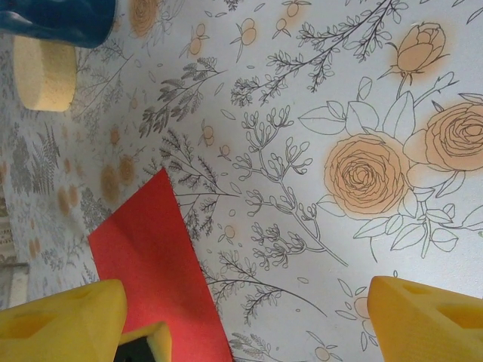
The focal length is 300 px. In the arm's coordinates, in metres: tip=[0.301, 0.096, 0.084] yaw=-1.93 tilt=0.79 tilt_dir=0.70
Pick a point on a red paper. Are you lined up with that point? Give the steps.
Red paper: pixel (141, 248)
Where the gripper would land if lowered vertically: (343, 240)
Gap right in the image ≈ -0.195 m
Gap up in the image ≈ -0.042 m
Image right, in the arm's axes = (cos(yaw), sin(yaw)) = (cos(-1.93), sin(-1.93)) = (-0.352, -0.936)
Image up, in the arm's axes = (-sin(yaw), cos(yaw)) = (0.936, -0.352)
Move = gap right × image right + gap up × image up = -0.195 × (-0.352, -0.936) + (-0.042) × (0.936, -0.352) = (0.029, 0.197) m
Target = tip + move = (0.301, 0.096) + (0.029, 0.197) = (0.330, 0.293) m
Length of the move = √(0.029² + 0.197²) = 0.199 m
Lined up (within 0.02 m)? 0.199 ≥ 0.02, so no
